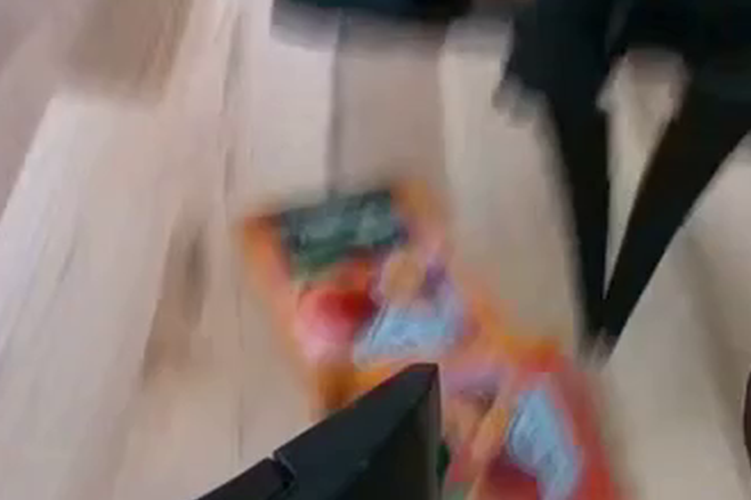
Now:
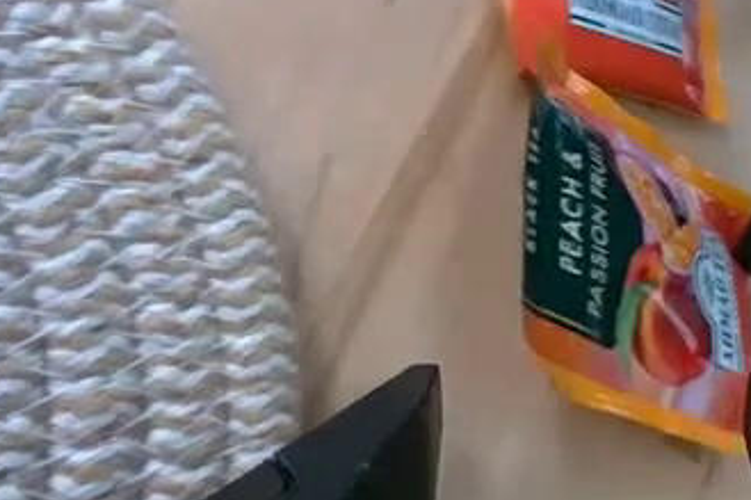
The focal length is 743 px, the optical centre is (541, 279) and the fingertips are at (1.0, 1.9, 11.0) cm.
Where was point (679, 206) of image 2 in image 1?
[483, 396]
